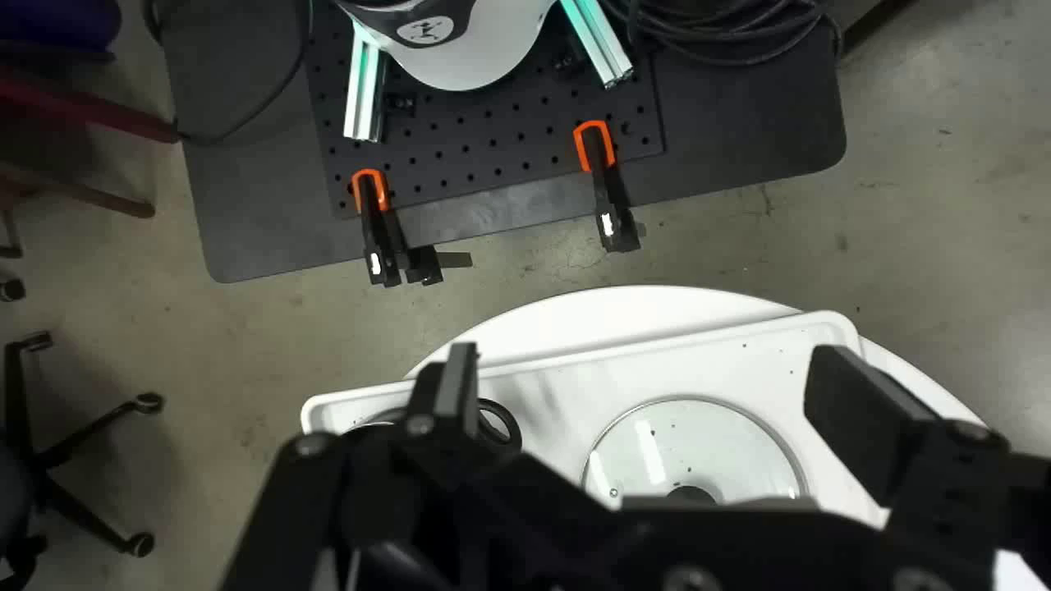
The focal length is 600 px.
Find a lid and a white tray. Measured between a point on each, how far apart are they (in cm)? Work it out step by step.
Lid: at (698, 446), depth ~ 68.3 cm
White tray: at (756, 353), depth ~ 65.7 cm
Difference across the image ~ 12.2 cm
Depth difference = 68.3 - 65.7 = 2.6 cm
Total distance = sqrt(difference across the image**2 + depth difference**2) = sqrt(12.2**2 + 2.6**2) = 12.5 cm
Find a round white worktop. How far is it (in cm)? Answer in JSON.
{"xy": [607, 315], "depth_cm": 69.2}
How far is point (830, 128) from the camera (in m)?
0.506
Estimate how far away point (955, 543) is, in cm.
8.1
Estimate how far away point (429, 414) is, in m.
0.119
